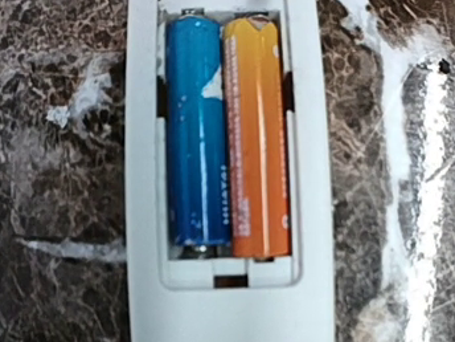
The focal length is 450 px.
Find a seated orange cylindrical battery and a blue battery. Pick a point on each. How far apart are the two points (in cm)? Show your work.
Seated orange cylindrical battery: pixel (250, 37), depth ≈ 7.5 cm
Blue battery: pixel (197, 155), depth ≈ 7.6 cm
Gap across the image ≈ 2.3 cm
Depth gap = 7.6 - 7.5 = 0.1 cm
Total distance = √(gap across the image² + depth gap²) = √(2.3² + 0.1²) = 2.3 cm
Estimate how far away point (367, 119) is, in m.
0.094
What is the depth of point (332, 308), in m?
0.075
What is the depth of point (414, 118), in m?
0.093
